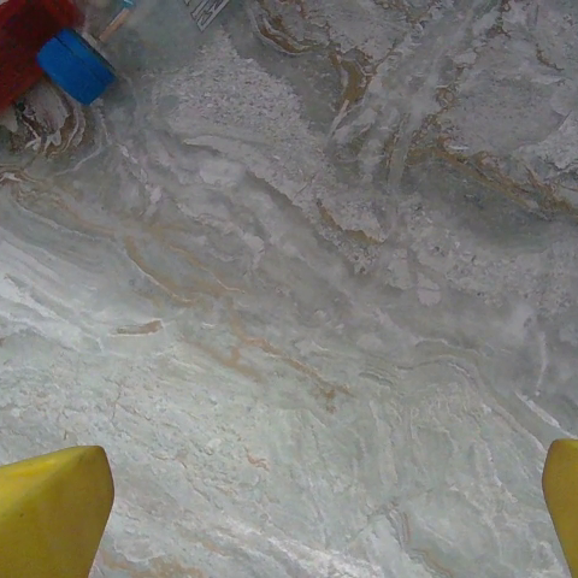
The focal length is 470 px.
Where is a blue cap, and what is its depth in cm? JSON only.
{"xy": [75, 66], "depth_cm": 22.3}
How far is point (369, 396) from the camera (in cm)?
23.1
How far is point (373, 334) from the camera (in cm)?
23.4
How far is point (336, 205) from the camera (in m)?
0.243
